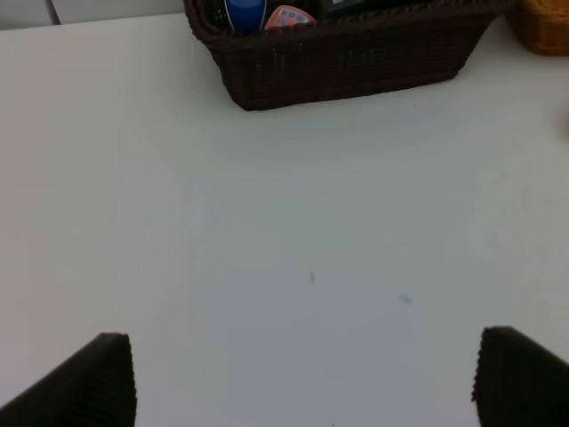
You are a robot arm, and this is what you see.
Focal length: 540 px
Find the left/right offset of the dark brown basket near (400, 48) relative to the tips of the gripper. 9.3 centimeters right
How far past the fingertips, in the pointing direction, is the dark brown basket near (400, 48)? around 37.9 centimeters
